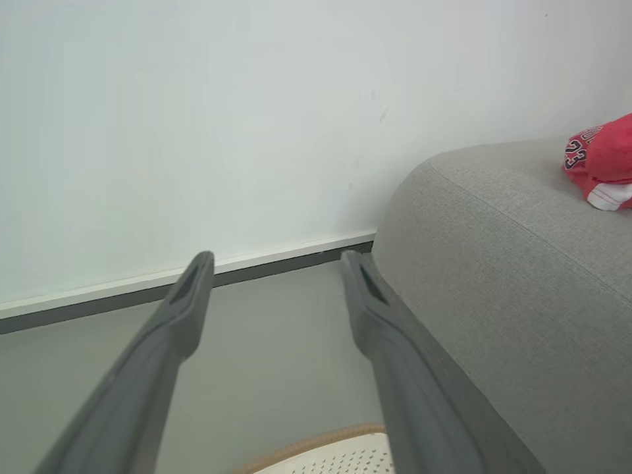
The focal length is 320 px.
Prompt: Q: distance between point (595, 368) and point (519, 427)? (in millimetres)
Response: 128

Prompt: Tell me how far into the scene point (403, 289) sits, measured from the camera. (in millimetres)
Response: 555

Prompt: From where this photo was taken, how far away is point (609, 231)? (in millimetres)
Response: 400

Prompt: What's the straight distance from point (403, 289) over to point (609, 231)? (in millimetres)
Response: 265

